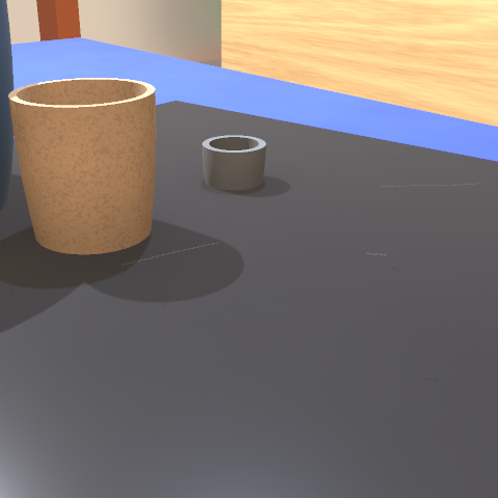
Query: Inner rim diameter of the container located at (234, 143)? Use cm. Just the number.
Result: 2.4
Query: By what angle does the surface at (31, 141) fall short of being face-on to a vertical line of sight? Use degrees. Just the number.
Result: 88
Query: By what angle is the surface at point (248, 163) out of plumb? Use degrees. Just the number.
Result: 2
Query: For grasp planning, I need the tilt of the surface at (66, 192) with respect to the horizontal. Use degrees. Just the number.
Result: 86
